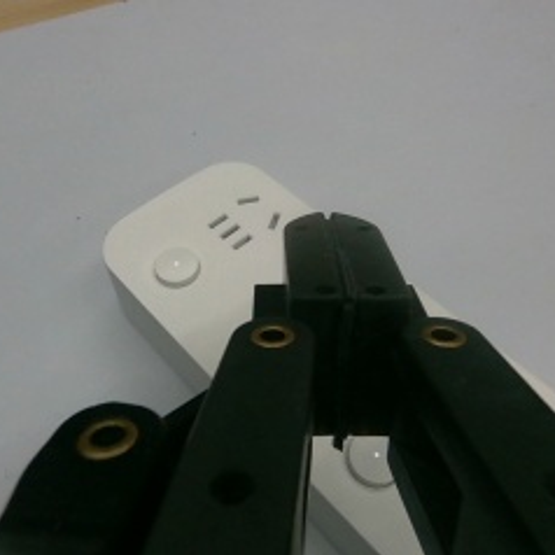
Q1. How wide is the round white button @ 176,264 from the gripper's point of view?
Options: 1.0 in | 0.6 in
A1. 0.6 in

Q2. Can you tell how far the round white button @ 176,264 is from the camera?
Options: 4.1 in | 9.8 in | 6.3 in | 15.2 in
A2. 6.3 in

